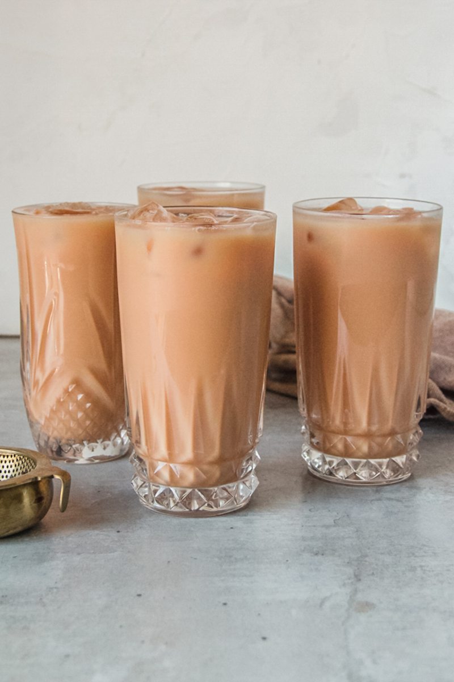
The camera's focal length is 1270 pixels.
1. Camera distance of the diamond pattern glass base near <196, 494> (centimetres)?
The depth is 62.3cm.
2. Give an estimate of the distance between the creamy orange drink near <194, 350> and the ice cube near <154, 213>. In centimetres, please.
Straight line: 6.8cm.
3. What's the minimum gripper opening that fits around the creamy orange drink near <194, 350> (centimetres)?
About 6.8cm across.
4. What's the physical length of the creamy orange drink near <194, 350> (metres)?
Best guess, 0.146m.
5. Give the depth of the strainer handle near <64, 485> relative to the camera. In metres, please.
About 0.594m from the camera.
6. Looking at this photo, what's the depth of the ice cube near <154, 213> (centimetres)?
It's 60.1cm away.
